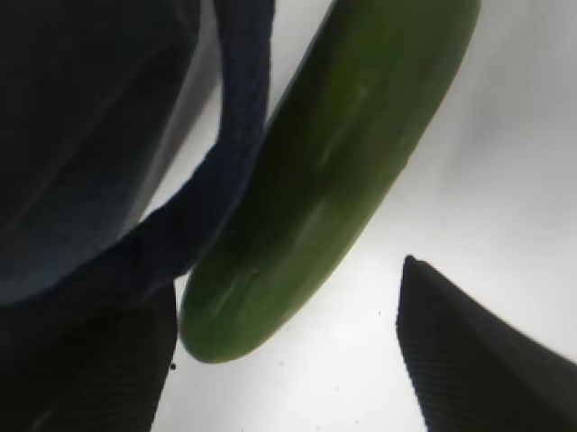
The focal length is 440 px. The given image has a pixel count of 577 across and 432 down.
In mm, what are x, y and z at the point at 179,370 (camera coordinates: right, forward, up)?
(-54, 216, -83)

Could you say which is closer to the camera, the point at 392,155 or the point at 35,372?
the point at 35,372

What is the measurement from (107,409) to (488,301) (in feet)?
0.462

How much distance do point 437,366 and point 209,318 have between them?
8.8cm

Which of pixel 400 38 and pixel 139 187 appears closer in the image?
pixel 400 38

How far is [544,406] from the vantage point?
0.061 metres

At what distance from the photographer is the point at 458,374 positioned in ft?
0.281

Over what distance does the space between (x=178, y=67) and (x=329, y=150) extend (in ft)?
0.264

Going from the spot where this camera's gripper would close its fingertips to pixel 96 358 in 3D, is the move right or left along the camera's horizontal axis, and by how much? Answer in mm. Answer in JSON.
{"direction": "left", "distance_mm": 31}

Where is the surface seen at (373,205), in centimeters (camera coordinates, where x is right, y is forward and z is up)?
(2.8, 14.8, -0.2)

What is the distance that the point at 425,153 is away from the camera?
0.165 m

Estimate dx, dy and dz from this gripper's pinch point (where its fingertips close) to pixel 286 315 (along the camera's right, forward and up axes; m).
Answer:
(0.000, 0.036, -0.016)

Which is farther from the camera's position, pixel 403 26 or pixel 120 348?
pixel 403 26

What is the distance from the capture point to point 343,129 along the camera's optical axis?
0.136 meters

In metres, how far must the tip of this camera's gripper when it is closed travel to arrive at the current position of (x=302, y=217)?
0.029

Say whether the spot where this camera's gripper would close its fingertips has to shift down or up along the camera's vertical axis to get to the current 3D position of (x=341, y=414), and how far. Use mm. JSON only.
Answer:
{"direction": "down", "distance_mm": 69}

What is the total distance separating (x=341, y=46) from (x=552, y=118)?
80 millimetres

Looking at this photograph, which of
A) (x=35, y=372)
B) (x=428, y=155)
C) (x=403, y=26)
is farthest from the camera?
(x=428, y=155)

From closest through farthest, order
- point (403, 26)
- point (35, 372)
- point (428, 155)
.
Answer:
point (35, 372), point (403, 26), point (428, 155)

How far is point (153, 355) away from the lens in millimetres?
103

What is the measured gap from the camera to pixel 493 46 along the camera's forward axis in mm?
153

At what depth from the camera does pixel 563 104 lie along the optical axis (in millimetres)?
151

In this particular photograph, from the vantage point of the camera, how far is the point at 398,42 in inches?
5.15

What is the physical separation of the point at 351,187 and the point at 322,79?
0.114 ft

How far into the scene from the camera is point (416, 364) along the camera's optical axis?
108 millimetres

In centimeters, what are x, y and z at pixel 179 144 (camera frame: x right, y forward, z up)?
(-4.8, 19.2, 2.4)

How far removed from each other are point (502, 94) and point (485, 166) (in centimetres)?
2.5
